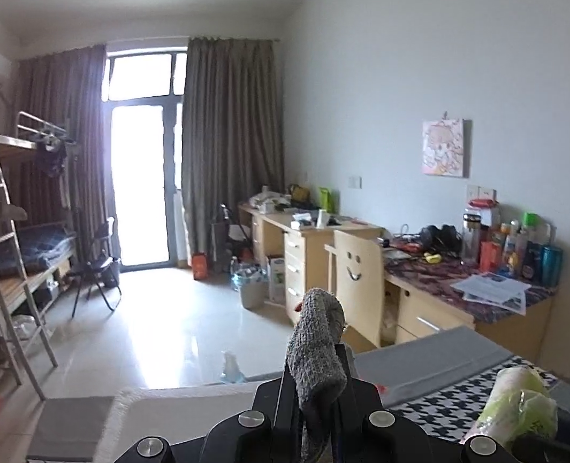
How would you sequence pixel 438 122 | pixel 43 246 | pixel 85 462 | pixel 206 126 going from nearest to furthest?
pixel 85 462, pixel 438 122, pixel 43 246, pixel 206 126

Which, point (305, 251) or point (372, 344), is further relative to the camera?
point (305, 251)

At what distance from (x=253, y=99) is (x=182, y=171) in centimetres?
115.3

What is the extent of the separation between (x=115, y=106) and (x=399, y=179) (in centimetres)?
320.3

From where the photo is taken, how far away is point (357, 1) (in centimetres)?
208.0

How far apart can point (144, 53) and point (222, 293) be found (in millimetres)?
2941

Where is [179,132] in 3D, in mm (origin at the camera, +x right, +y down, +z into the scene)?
(-1237, -1163, 3591)

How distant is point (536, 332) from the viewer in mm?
934

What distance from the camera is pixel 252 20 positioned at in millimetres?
3440

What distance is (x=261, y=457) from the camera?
6.4 centimetres

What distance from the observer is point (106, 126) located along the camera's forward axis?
3211 mm

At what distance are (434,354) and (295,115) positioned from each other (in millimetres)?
3228

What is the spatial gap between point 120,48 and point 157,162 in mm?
1510

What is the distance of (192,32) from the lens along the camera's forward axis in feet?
10.670

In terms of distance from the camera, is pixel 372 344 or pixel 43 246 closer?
pixel 372 344

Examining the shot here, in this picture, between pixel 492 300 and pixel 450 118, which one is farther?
pixel 450 118

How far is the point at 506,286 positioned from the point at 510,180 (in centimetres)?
51.0

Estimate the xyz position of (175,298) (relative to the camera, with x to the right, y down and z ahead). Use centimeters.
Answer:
(-100.0, 58.2, 284.4)

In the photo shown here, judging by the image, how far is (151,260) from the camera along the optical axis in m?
3.706

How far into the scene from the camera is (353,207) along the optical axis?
2.444 meters

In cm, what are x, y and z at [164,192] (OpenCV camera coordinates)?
(-140.4, -47.1, 364.5)

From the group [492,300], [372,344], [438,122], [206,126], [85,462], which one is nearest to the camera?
[85,462]

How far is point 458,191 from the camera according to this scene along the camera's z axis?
1449 millimetres
